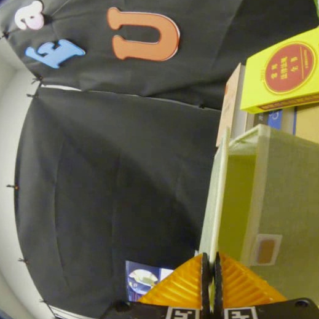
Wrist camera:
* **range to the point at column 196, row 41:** 56.3 cm
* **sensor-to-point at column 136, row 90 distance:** 103.8 cm
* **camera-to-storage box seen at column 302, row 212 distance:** 14.6 cm
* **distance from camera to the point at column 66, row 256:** 112.0 cm
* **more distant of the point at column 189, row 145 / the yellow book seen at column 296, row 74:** the point at column 189, row 145
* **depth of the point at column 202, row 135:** 99.3 cm
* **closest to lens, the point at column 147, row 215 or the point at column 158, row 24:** the point at column 158, row 24
